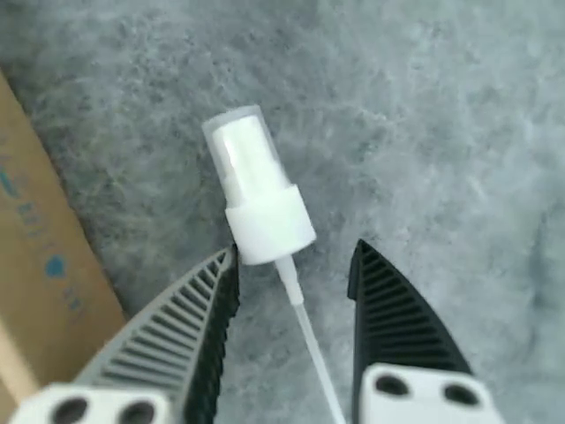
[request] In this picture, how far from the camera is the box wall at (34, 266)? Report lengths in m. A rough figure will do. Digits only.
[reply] 0.10
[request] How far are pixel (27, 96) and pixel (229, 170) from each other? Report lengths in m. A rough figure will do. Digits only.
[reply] 0.08
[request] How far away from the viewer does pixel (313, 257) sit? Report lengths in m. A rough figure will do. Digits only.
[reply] 0.15
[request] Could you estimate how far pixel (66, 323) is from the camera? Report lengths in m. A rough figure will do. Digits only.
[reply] 0.11
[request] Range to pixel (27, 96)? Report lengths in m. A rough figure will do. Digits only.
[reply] 0.14
